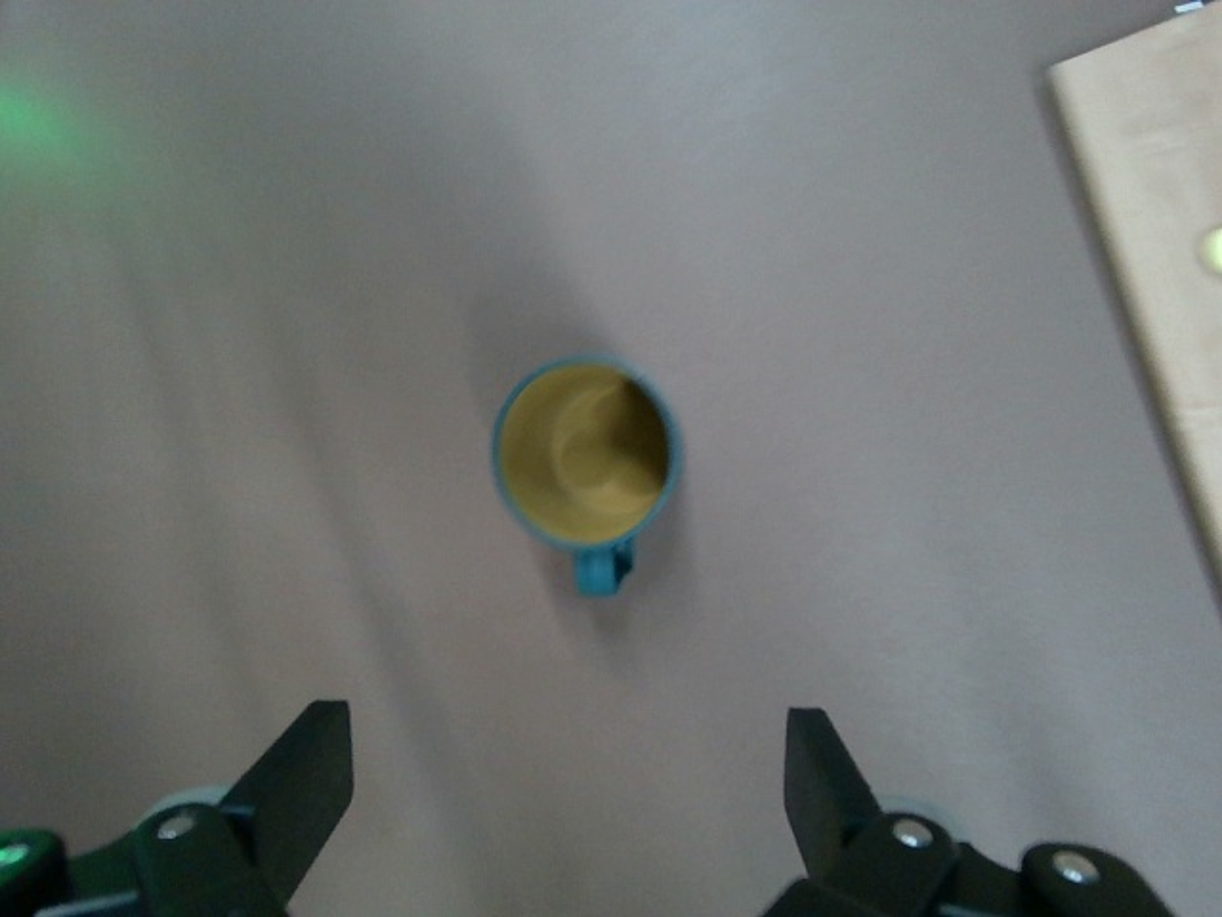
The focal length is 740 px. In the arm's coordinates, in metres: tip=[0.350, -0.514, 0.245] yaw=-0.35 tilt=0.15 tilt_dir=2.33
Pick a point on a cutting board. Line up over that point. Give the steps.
Cutting board: at (1167, 249)
Going straight down, the gripper lands at: (661, 569)
Error right in the image ≈ 0.250 m
Error up in the image ≈ 0.158 m
Image right, in the arm's axes = (cos(yaw), sin(yaw)) = (cos(-0.35), sin(-0.35)) = (0.939, -0.343)
Image up, in the arm's axes = (-sin(yaw), cos(yaw)) = (0.343, 0.939)
Move = error right * image right + error up * image up = 0.250 * (0.939, -0.343) + 0.158 * (0.343, 0.939) = (0.289, 0.063) m
Goal = tip + move = (0.350, -0.514) + (0.289, 0.063) = (0.639, -0.451) m
Length of the move = sqrt(0.289^2 + 0.063^2) = 0.296 m
Lined up to begin with (within 0.02 m)? 0.296 >= 0.02, so no
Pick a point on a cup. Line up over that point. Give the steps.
Cup: at (587, 451)
Going straight down, the gripper lands at: (661, 569)
Error right in the image ≈ -0.040 m
Error up in the image ≈ 0.065 m
Image right, in the arm's axes = (cos(yaw), sin(yaw)) = (cos(-0.35), sin(-0.35)) = (0.939, -0.343)
Image up, in the arm's axes = (-sin(yaw), cos(yaw)) = (0.343, 0.939)
Move = error right * image right + error up * image up = -0.040 * (0.939, -0.343) + 0.065 * (0.343, 0.939) = (-0.015, 0.075) m
Goal = tip + move = (0.350, -0.514) + (-0.015, 0.075) = (0.335, -0.439) m
Length of the move = sqrt((-0.015)^2 + 0.075^2) = 0.076 m
Lined up to begin with (within 0.02 m)? 0.076 >= 0.02, so no
